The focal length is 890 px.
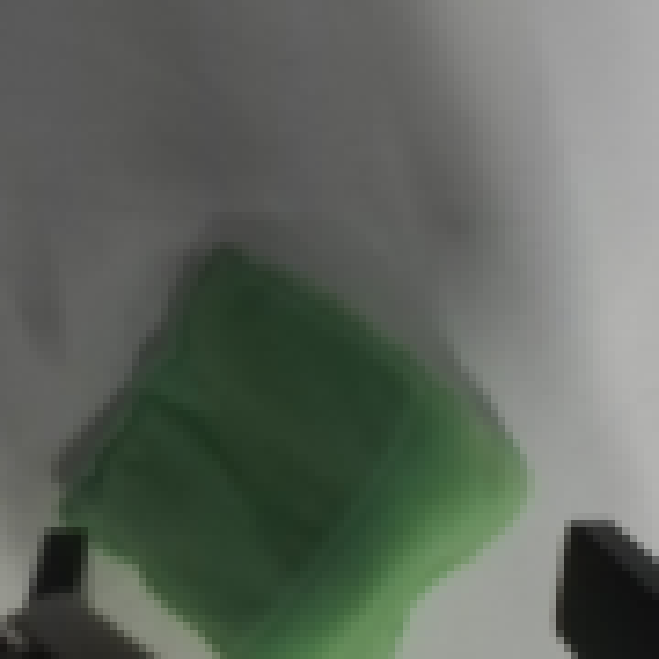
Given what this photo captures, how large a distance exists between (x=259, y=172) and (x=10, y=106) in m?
0.058

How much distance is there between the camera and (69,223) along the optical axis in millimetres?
199

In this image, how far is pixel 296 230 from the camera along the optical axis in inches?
8.37

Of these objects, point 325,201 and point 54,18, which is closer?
point 54,18

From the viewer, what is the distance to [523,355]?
231mm

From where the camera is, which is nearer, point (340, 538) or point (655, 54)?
point (340, 538)

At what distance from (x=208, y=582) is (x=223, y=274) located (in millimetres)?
71

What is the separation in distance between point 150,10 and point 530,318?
11.5 cm

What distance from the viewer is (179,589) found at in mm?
197

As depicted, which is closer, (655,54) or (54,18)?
(54,18)

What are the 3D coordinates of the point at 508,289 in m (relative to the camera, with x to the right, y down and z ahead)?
(0.041, -0.009, 0.227)

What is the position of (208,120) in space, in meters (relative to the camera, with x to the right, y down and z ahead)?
(-0.028, -0.047, 0.204)

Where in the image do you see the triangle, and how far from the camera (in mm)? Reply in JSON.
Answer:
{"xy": [289, 479], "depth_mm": 197}

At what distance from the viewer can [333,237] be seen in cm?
21.5

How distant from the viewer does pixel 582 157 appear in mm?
227

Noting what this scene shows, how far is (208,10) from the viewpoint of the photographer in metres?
0.201

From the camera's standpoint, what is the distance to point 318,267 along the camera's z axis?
21.5 cm

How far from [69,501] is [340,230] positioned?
0.091 m
